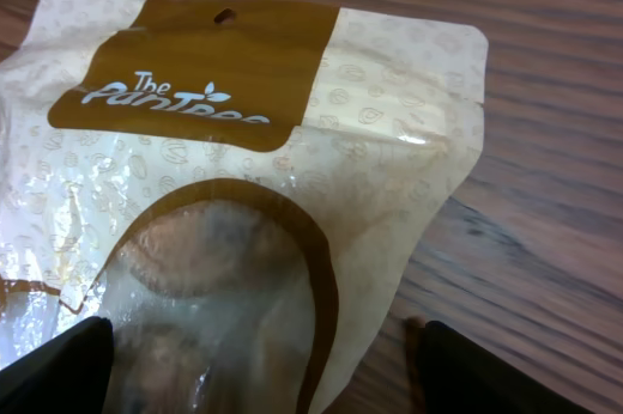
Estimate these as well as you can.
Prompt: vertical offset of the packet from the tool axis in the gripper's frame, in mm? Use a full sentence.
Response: The TCP, moving up or down in the tool frame to center on the packet, needs to go 40 mm up.

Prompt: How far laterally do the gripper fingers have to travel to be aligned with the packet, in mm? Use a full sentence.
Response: Lining my fingers up with the packet takes a sideways move of 9 mm to the left.

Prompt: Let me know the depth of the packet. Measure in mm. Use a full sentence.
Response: The depth at the packet is 95 mm.

